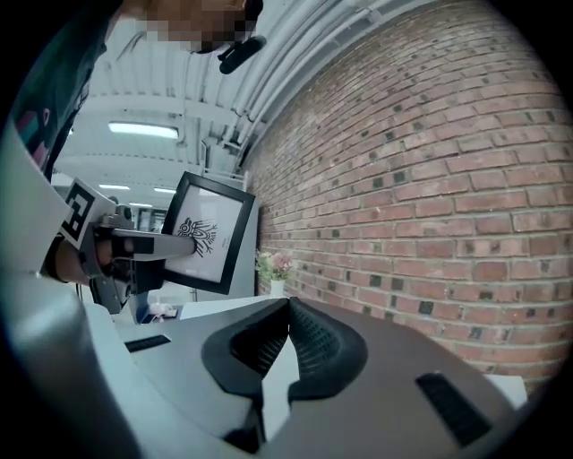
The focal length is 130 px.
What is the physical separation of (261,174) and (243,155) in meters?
1.425

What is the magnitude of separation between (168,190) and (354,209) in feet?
15.131

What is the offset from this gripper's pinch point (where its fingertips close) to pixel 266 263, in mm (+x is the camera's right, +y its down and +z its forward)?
(-86, 93, 445)

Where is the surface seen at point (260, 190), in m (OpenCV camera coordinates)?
(-0.335, -0.449, 1.538)

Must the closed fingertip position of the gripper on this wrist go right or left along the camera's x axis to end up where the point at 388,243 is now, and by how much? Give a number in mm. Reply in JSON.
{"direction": "right", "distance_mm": 352}

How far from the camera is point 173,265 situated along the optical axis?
5.95 inches

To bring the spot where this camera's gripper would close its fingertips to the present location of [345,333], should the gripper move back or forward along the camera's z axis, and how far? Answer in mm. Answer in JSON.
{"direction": "back", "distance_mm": 53}

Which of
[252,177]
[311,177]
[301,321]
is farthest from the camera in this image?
[252,177]

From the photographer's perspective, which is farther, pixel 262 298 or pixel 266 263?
pixel 262 298

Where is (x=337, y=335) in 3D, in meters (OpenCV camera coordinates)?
(0.024, 0.054, 0.055)

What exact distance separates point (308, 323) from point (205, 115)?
2582mm

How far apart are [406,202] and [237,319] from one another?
53.1 cm

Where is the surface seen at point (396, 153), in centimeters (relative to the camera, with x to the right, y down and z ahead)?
(40.1, -27.8, 38.3)

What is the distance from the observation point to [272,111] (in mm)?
1512

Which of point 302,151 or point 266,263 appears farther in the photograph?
point 302,151

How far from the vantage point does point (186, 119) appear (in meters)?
1.551

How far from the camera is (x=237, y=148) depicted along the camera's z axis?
81.88 inches

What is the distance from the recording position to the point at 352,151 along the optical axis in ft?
1.805

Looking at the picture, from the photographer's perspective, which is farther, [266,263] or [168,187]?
[168,187]

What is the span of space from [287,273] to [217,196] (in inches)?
17.27

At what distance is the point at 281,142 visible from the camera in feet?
3.954

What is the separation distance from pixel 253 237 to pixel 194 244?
110.2 cm

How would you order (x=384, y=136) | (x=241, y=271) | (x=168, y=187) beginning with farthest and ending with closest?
(x=168, y=187) → (x=241, y=271) → (x=384, y=136)

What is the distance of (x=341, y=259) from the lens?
0.560m

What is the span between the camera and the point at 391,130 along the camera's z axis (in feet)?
1.270

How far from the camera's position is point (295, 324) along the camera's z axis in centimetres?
9.4

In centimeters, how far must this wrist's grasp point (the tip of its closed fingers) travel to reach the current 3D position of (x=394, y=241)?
46.0
